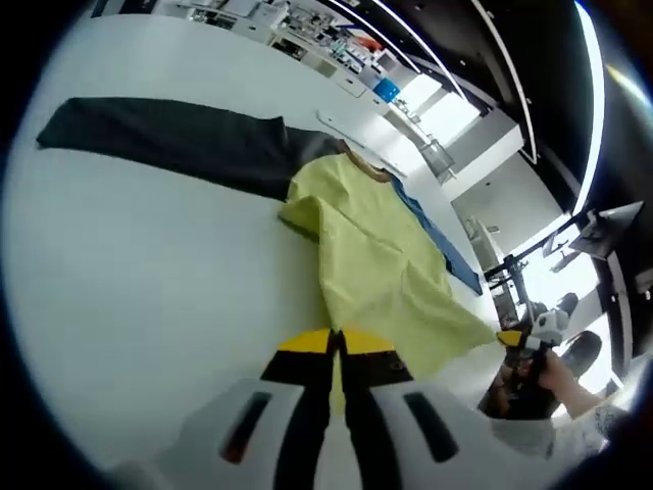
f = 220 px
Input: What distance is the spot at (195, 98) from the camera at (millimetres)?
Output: 190 mm.
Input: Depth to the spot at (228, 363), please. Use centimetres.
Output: 10.1 cm.
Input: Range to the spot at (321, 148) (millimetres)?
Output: 298 mm.
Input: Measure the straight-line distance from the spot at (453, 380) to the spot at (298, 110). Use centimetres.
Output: 51.9 cm.
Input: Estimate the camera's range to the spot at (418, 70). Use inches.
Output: 195.2 in.
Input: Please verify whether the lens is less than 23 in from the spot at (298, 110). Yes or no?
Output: Yes.
